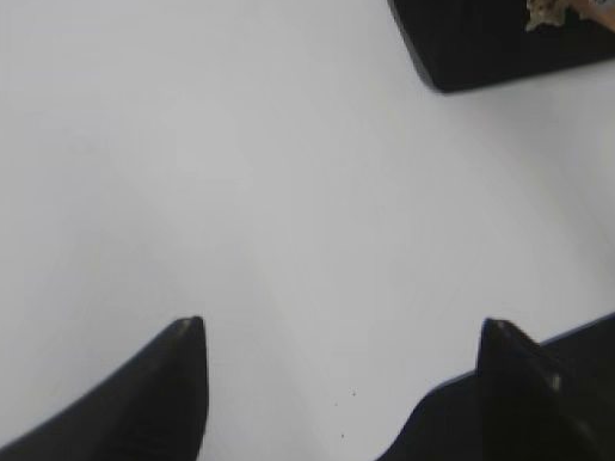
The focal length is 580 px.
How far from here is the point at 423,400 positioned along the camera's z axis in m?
0.31

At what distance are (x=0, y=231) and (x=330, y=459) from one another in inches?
9.15

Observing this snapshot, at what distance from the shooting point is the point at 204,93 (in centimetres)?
41.3

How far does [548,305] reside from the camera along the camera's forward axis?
33.7 cm

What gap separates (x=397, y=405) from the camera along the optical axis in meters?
0.31

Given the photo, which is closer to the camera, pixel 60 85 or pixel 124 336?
pixel 124 336

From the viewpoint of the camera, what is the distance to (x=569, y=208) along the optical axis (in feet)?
1.21

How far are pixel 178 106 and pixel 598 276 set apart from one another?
293 millimetres

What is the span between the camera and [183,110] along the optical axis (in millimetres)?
405

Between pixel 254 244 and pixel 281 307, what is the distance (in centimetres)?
4.4

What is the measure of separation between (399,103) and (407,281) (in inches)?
5.42

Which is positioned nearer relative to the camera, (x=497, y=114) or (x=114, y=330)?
(x=114, y=330)

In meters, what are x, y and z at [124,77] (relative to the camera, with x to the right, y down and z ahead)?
(-0.129, -0.109, 0.419)

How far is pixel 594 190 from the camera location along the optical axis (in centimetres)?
37.7

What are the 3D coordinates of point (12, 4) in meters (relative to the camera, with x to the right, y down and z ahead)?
(-0.224, -0.172, 0.453)

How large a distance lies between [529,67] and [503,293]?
0.574 feet

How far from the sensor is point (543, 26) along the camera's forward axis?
1.269ft

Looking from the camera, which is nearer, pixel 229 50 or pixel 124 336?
pixel 124 336

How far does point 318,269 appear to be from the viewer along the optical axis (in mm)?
347

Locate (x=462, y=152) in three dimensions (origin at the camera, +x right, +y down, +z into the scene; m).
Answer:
(0.105, -0.053, 0.390)

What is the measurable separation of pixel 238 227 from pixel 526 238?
17.7 centimetres
